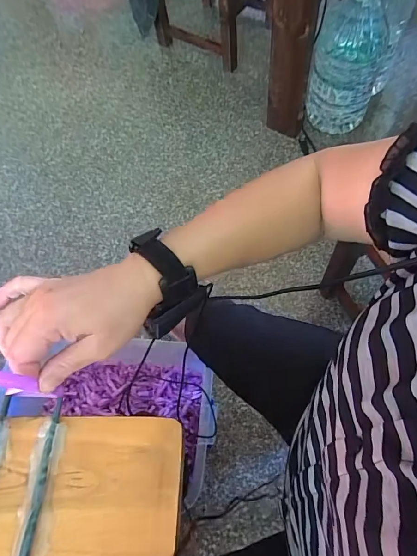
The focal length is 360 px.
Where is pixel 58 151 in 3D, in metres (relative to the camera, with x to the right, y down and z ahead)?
(-0.594, -0.504, 1.558)

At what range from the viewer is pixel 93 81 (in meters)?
1.760

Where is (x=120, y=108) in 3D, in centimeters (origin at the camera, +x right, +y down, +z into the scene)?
(-36.8, -72.2, 164.6)

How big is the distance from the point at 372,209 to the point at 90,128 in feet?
5.095

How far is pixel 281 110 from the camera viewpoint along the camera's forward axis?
1.402 metres

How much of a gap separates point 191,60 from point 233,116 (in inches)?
17.61

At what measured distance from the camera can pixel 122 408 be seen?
2.887 ft

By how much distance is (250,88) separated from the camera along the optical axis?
5.254 feet

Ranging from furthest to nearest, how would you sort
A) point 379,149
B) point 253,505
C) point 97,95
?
point 97,95 > point 253,505 > point 379,149

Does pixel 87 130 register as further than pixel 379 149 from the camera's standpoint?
Yes

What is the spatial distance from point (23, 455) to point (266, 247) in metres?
0.286

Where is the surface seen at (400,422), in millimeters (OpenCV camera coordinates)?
(123, 92, 214)

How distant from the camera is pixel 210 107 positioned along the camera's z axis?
5.265 ft

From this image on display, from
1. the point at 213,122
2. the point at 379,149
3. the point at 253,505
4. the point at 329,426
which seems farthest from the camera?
the point at 213,122

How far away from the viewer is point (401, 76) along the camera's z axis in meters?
1.586

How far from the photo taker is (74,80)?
1748mm

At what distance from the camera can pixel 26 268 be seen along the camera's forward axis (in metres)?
1.297

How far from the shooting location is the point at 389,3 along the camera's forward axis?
127.0cm

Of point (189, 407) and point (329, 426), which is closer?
point (329, 426)

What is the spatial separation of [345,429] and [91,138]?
1588mm

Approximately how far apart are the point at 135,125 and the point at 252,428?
1286mm

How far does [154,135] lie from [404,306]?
4.799 ft

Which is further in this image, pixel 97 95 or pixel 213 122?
pixel 97 95
